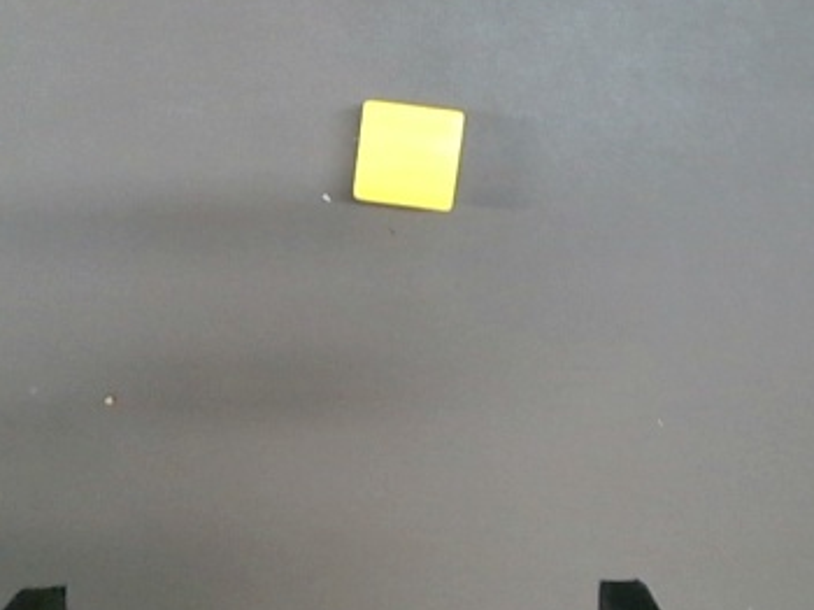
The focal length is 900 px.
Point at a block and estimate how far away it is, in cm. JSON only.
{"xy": [405, 140], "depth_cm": 44.4}
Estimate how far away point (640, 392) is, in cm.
50.5
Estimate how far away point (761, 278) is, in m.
0.491
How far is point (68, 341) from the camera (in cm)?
51.6
